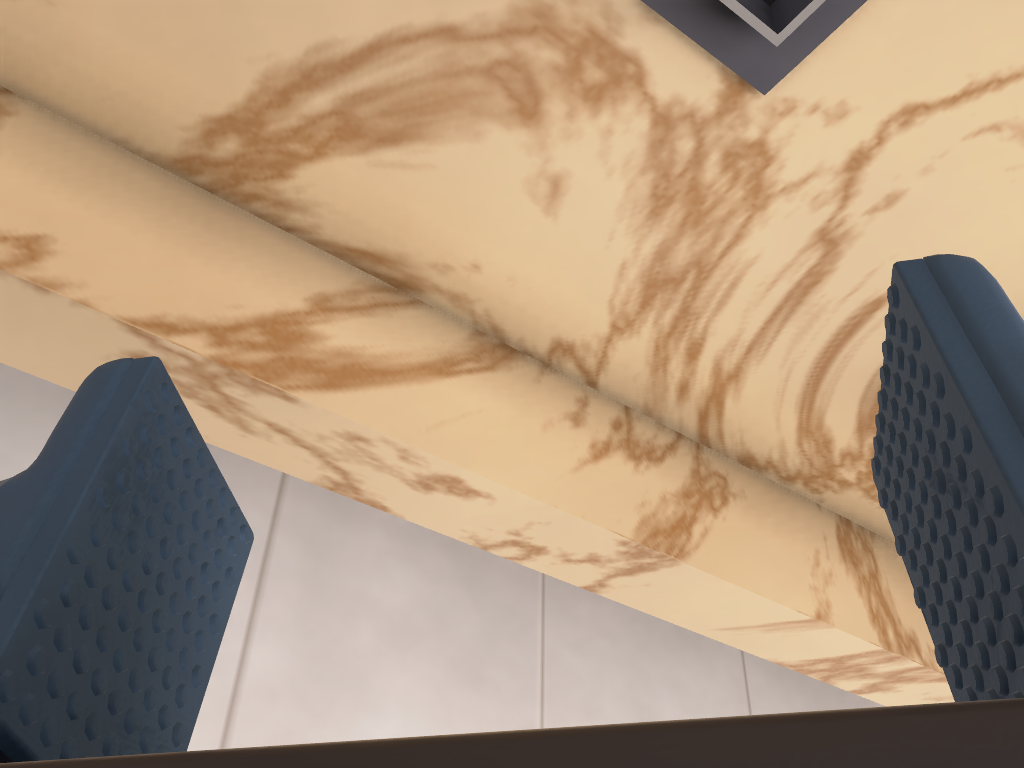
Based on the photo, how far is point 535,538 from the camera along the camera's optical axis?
427 millimetres

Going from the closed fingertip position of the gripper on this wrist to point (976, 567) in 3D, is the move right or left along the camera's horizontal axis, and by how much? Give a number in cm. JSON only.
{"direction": "right", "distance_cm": 4.4}

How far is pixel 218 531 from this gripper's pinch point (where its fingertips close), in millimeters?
49

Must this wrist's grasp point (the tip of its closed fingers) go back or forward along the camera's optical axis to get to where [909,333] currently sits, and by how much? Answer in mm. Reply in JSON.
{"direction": "back", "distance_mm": 25}

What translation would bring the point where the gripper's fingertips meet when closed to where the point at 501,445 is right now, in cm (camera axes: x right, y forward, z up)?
(-0.7, 27.6, -2.2)

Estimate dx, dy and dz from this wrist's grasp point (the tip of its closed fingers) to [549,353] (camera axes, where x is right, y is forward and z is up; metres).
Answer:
(0.016, 0.318, 0.019)

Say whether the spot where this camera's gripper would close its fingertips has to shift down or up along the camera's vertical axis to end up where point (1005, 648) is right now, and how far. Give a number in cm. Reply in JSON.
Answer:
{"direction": "down", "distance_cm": 2.0}

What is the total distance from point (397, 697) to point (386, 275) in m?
0.645

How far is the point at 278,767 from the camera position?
67mm

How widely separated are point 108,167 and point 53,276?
6.0 cm

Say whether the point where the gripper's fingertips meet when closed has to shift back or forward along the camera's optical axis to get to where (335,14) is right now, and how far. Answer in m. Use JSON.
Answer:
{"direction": "forward", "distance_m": 0.188}

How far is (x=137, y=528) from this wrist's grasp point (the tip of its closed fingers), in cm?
5.3

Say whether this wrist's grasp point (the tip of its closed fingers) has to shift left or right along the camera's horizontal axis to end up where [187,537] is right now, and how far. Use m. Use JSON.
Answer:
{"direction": "left", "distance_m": 0.047}

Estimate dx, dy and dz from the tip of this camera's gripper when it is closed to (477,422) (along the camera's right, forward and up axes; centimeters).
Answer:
(-1.7, 27.4, -1.2)

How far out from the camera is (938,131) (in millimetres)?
348

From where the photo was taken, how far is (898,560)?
565 millimetres

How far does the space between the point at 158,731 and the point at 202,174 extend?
0.299 metres

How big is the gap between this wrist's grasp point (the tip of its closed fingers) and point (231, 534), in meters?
0.050

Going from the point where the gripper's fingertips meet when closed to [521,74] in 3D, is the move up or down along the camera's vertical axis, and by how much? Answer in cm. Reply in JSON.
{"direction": "up", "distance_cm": 11.6}

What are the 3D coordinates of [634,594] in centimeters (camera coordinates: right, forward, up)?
(6.1, 46.6, -10.5)
